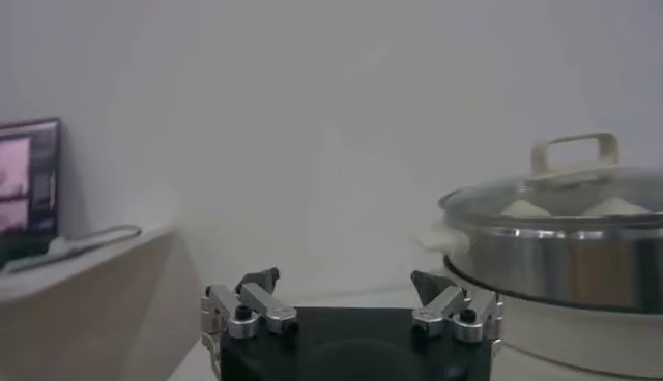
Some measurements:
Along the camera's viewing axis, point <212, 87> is 700 mm out.
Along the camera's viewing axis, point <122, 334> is 760 mm out.
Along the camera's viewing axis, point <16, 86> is 734 mm out.
